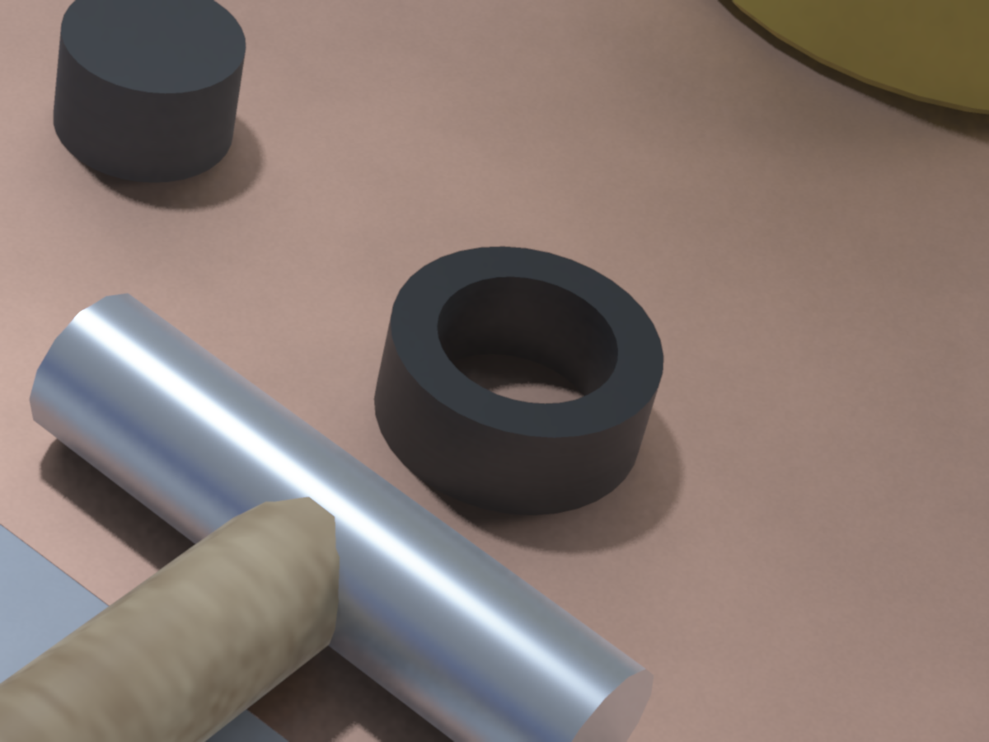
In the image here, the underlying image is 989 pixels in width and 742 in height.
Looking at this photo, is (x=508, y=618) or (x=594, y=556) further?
(x=594, y=556)

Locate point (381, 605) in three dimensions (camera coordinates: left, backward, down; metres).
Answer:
(0.017, -0.418, 0.036)

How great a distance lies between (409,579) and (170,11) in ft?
0.491

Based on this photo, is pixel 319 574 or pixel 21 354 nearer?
pixel 319 574

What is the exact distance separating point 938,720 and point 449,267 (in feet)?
0.380

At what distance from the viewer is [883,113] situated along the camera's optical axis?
1.878 ft

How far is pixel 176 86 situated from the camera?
50.1cm

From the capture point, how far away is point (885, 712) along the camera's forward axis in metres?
0.449

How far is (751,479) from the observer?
48.4cm

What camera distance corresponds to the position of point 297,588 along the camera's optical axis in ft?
1.361

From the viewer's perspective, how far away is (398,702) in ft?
1.418

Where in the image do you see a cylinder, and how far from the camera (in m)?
[148,86], 0.500 m

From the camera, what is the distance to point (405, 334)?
46.7 centimetres

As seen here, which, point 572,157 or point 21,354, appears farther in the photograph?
point 572,157

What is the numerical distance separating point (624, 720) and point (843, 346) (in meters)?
0.120

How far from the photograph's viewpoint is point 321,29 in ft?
1.831

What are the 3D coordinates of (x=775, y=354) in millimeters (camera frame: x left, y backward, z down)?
(-53, -510, -3)

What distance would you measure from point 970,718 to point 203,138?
17.8 cm
